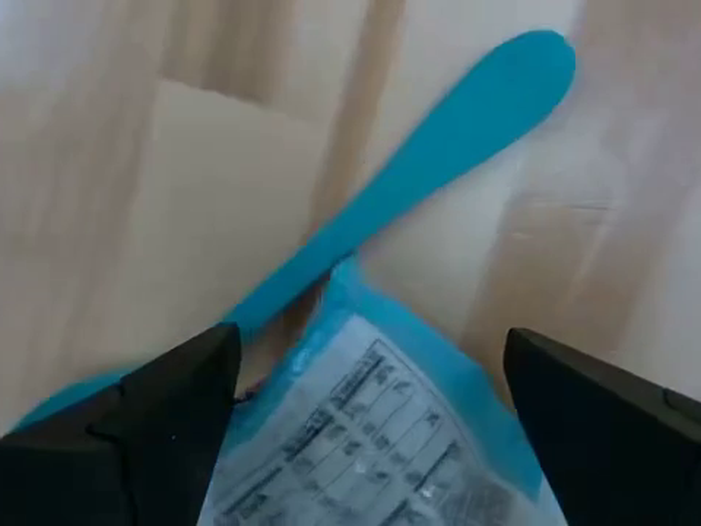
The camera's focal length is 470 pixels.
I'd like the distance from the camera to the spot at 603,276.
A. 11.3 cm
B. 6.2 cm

A

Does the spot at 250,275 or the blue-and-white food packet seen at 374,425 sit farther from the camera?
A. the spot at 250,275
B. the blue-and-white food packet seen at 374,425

A

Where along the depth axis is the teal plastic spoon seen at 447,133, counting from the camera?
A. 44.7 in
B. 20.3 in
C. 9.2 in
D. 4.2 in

D

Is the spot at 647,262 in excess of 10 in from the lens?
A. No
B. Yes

A

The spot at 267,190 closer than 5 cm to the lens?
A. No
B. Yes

A

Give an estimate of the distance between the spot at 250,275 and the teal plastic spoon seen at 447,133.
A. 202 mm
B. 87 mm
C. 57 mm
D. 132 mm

C

